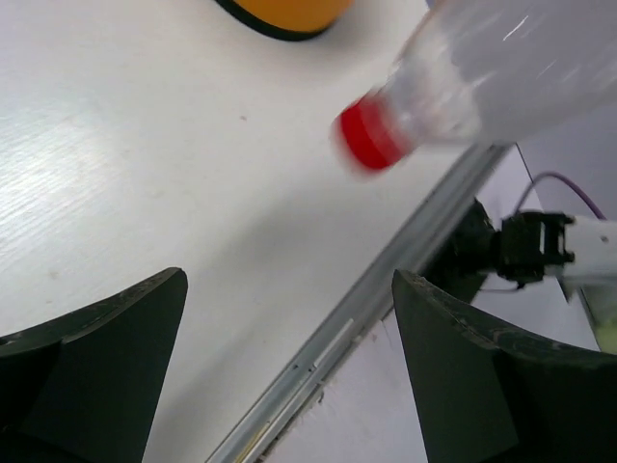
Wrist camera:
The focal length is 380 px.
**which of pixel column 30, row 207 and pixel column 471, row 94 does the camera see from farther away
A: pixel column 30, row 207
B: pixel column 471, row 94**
A: pixel column 30, row 207

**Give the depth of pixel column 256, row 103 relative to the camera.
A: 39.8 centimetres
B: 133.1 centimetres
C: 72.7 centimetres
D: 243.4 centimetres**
A: 39.8 centimetres

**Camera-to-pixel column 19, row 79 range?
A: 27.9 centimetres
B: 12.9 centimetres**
A: 27.9 centimetres

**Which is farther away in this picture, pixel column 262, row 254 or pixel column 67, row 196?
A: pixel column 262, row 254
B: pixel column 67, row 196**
A: pixel column 262, row 254

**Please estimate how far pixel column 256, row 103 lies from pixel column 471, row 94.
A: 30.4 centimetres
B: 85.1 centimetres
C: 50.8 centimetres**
A: 30.4 centimetres

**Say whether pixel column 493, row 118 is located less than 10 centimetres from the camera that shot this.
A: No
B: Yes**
A: No

